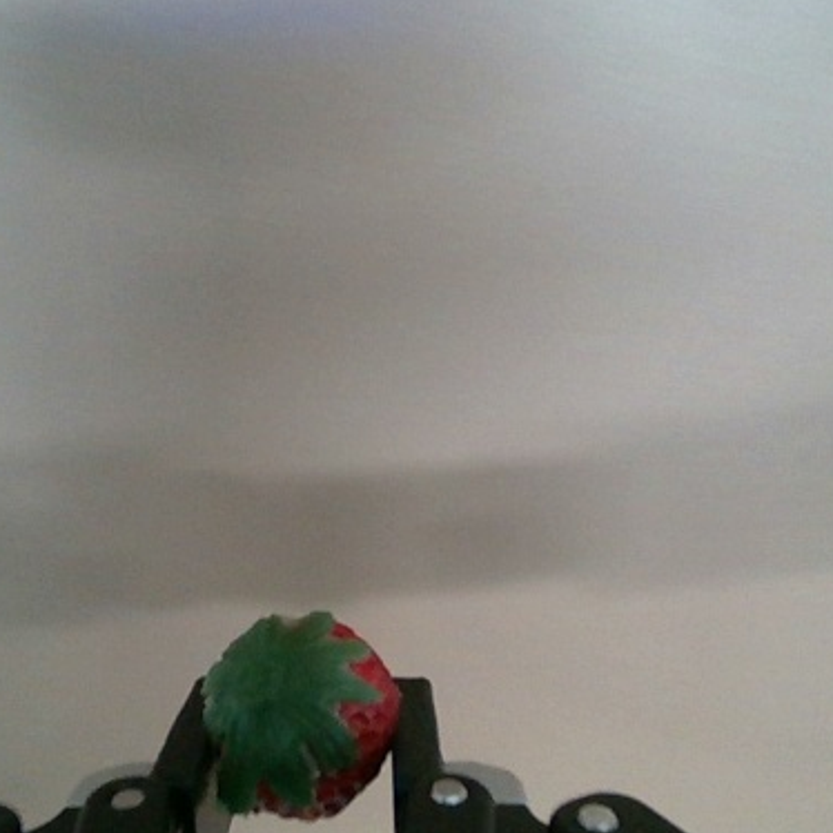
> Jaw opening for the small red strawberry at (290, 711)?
About 3.1 centimeters.
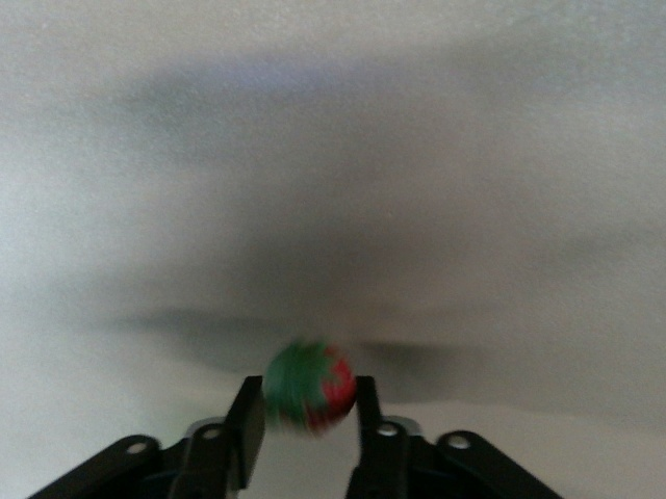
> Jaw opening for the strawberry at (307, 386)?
About 3.4 centimeters.
